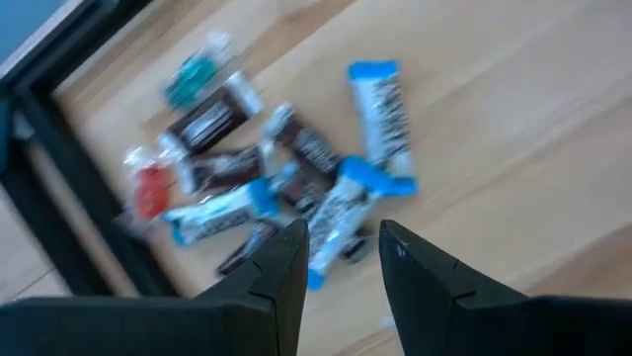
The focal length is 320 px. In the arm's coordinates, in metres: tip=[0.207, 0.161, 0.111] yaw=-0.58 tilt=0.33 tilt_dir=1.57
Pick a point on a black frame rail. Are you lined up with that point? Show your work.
Black frame rail: at (100, 16)
Going straight down, the gripper lands at: (364, 197)
Error right in the image ≈ -0.200 m
Error up in the image ≈ 0.136 m
Image right, in the arm's axes = (cos(yaw), sin(yaw)) = (cos(-0.58), sin(-0.58)) = (0.836, -0.548)
Image up, in the arm's axes = (-sin(yaw), cos(yaw)) = (0.548, 0.836)
Move = error right * image right + error up * image up = -0.200 * (0.836, -0.548) + 0.136 * (0.548, 0.836) = (-0.093, 0.223) m
Goal = tip + move = (0.207, 0.161) + (-0.093, 0.223) = (0.114, 0.384) m
Distance to move = sqrt((-0.093)^2 + 0.223^2) = 0.242 m
Lined up (within 0.02 m)? 0.242 >= 0.02, so no
